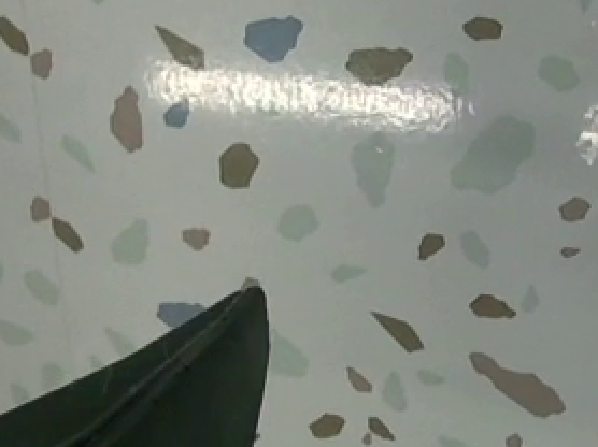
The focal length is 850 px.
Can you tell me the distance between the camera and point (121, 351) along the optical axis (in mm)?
312

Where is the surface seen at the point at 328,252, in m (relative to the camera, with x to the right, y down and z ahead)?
(0.009, 0.009, 0.258)

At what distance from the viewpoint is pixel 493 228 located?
0.23 m

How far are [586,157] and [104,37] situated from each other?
0.487 feet

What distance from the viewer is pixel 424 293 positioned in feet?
0.81

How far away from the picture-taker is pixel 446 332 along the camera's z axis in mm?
249

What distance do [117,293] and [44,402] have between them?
0.674 ft

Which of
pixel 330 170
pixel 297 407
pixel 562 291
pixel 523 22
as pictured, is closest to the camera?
pixel 523 22

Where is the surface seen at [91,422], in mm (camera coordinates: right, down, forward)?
(-20, 20, 91)

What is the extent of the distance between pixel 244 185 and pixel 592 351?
11.4cm

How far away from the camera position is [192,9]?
0.822 ft

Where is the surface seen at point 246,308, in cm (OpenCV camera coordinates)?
(-0.8, 1.3, 13.7)

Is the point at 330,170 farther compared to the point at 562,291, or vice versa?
the point at 330,170

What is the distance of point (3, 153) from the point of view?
30.4 cm

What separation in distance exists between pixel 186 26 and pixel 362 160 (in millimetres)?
64

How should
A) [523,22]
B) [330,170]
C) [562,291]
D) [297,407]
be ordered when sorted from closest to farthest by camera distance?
[523,22]
[562,291]
[330,170]
[297,407]

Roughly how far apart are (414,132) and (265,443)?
0.13 m

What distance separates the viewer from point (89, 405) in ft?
0.32

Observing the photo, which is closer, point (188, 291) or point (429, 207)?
point (429, 207)

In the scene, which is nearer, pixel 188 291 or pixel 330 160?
pixel 330 160

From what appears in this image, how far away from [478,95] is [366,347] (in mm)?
89

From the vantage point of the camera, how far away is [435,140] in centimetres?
23.0

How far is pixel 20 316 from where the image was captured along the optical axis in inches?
12.95
